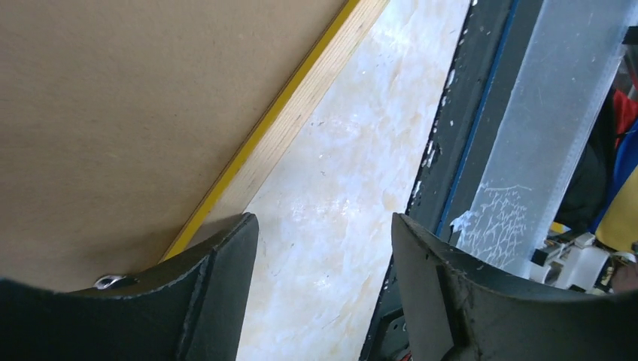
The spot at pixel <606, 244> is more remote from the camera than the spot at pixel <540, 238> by 0.19 meters.
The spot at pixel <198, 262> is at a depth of 0.09 meters.
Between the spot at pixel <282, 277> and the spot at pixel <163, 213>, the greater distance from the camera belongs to the spot at pixel <282, 277>.
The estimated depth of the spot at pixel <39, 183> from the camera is 0.11 meters.
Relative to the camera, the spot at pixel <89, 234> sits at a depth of 0.12 meters.
